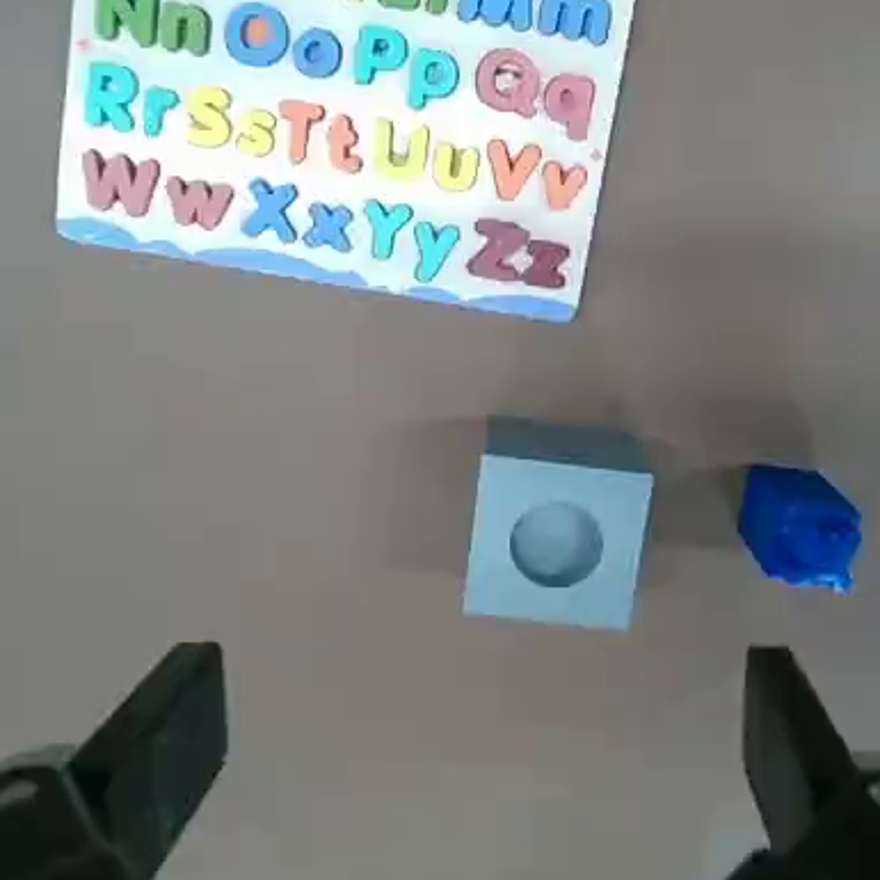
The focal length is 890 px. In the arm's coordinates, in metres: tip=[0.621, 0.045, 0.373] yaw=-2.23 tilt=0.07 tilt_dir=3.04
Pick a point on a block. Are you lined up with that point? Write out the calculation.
Block: pixel (565, 494)
Spot straight below the gripper: (508, 338)
Offset right in the image ≈ 0.030 m
Offset up in the image ≈ -0.071 m
Image right, in the arm's axes = (cos(yaw), sin(yaw)) = (cos(-2.23), sin(-2.23)) = (-0.612, -0.790)
Image up, in the arm's axes = (-sin(yaw), cos(yaw)) = (0.790, -0.612)
Move = offset right × image right + offset up × image up = 0.030 × (-0.612, -0.790) + (-0.071) × (0.790, -0.612) = (-0.074, 0.020) m
Goal = tip + move = (0.621, 0.045) + (-0.074, 0.020) = (0.547, 0.065) m
Length of the move = √((-0.074)² + 0.020²) = 0.077 m
Lined up (within 0.02 m)? 0.077 ≥ 0.02, so no
